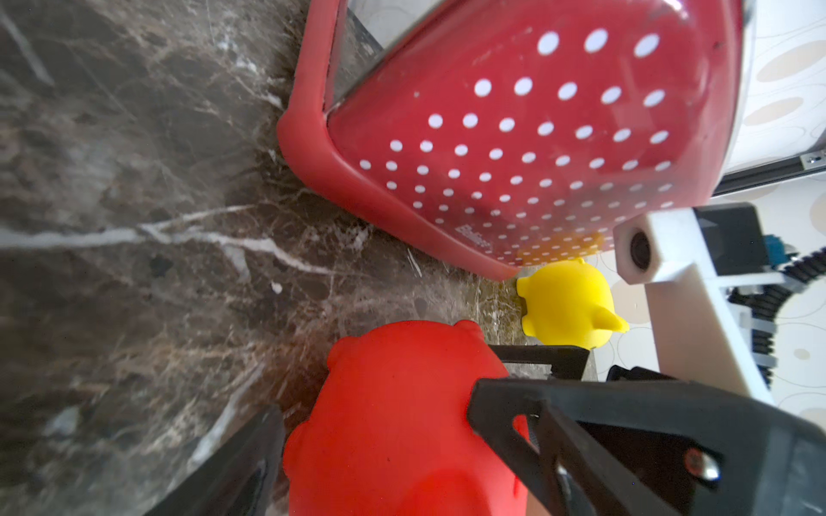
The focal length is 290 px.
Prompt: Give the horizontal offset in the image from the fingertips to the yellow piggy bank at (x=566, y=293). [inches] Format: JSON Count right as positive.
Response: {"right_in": 7.6}

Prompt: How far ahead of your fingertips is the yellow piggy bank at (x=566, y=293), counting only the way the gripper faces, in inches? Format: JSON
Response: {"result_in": 9.2}

